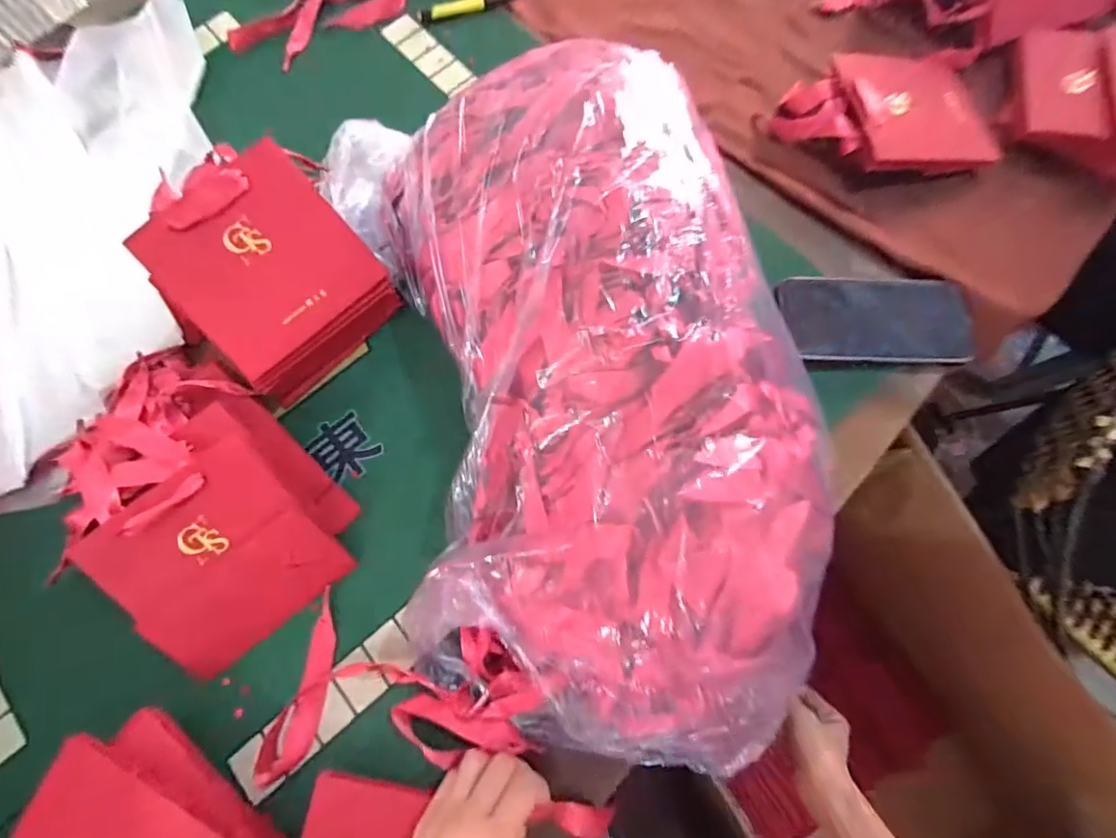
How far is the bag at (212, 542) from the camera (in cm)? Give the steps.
Edges: (135, 627), (294, 498)
True size across the view ≈ 15.7 cm
Size in pixels = √((294 - 135)² + (627 - 498)²) = 205 px
Focal length ≈ 540 px
Depth = focal length · true size / size in pixels = 540 · 15.7 / 205 = 41.4 cm
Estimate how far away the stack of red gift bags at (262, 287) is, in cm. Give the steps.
Edges: (158, 189), (322, 378)
True size across the view ≈ 21.5 cm
Size in pixels = √((322 - 158)² + (378 - 189)²) = 250 px
Depth = focal length · true size / size in pixels = 540 · 21.5 / 250 = 46.4 cm
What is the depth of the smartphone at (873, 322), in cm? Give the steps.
Edges: (785, 322), (972, 322)
True size across the view ≈ 16.2 cm
Size in pixels = 972 - 785 = 187 px
Depth = focal length · true size / size in pixels = 540 · 16.2 / 187 = 46.8 cm
